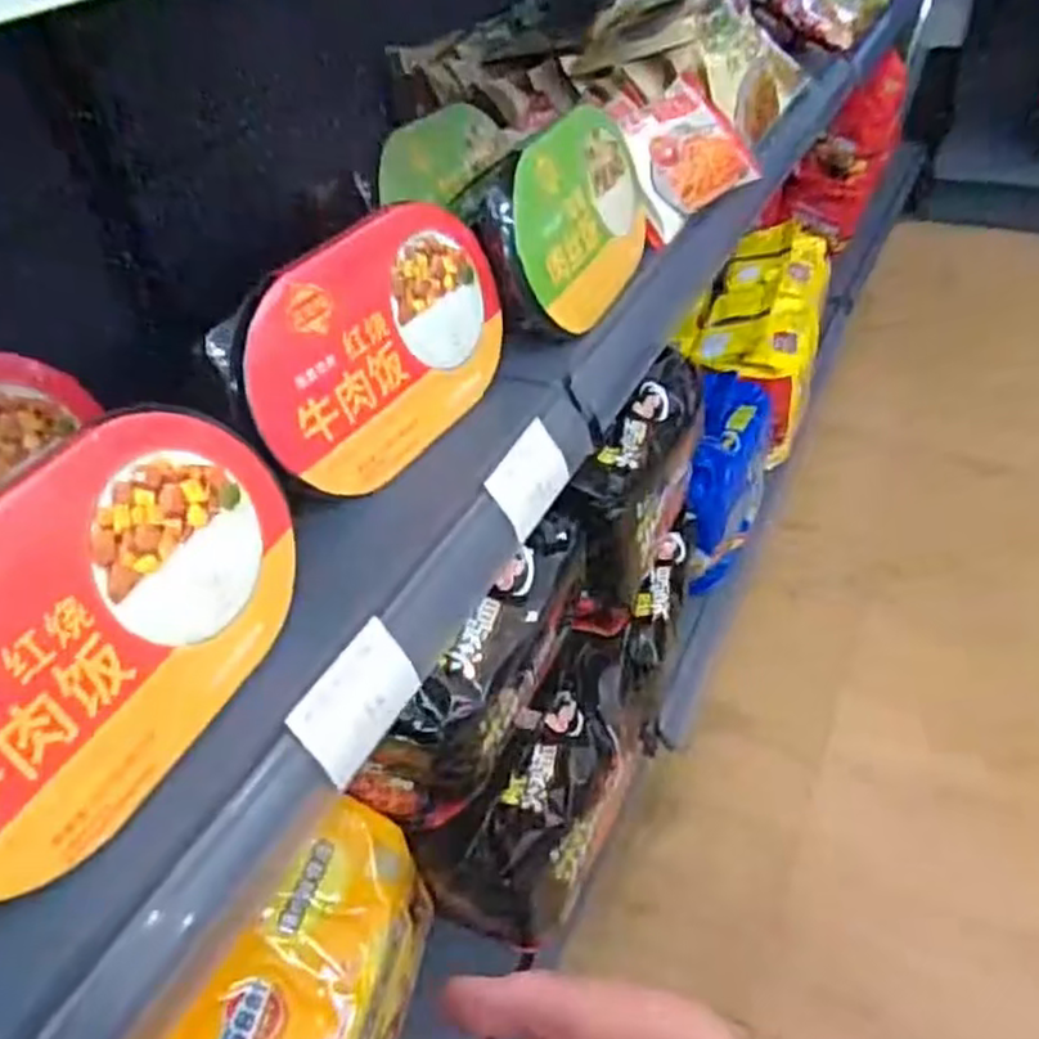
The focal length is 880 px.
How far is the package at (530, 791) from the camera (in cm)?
68.3
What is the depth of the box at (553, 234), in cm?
65.9
